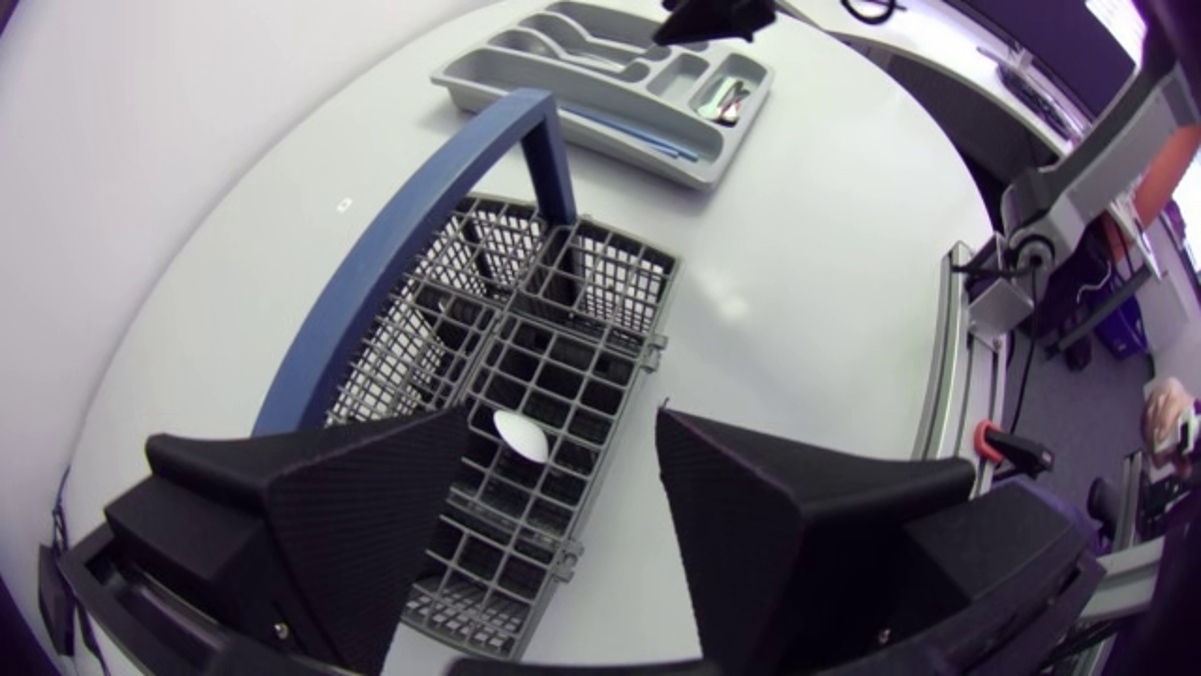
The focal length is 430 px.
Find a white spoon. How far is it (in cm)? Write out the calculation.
Pixel: (520, 436)
Endpoints: (493, 421), (549, 449)
Span in pixels = sqrt((549 - 493)^2 + (449 - 421)^2) = 63 px
Real span ≈ 2.4 cm
Distance from the camera = focal length * real span / span in pixels = 430 * 2.4 / 63 = 16.4 cm
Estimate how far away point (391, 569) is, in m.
0.065
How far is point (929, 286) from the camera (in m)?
0.337
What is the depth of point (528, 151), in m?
0.183
